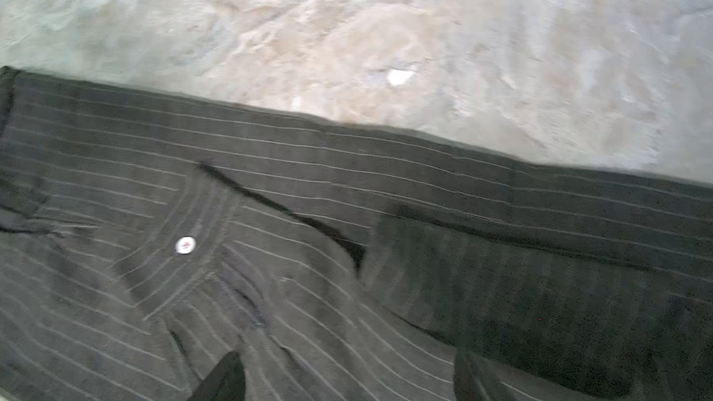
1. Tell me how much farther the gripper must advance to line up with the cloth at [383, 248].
Approx. 12.9 cm.
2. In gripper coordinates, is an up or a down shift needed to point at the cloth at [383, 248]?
The gripper should go down.
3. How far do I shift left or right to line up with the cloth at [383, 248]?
Roughly 2.8 cm right.
